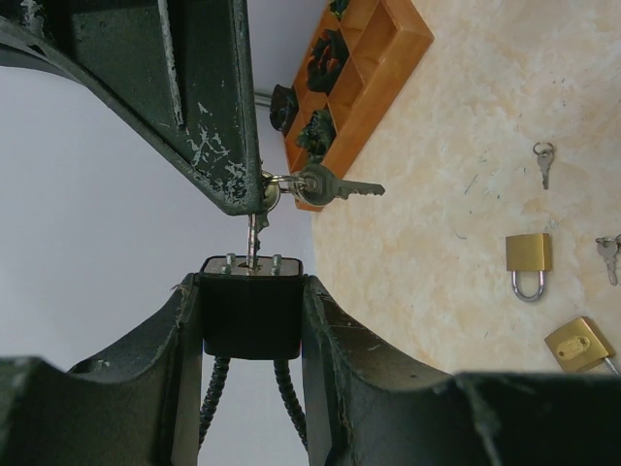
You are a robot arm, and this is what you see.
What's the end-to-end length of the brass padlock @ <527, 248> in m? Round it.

0.06

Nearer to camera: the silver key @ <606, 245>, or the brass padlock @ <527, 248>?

silver key

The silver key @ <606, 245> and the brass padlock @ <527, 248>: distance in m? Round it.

0.06

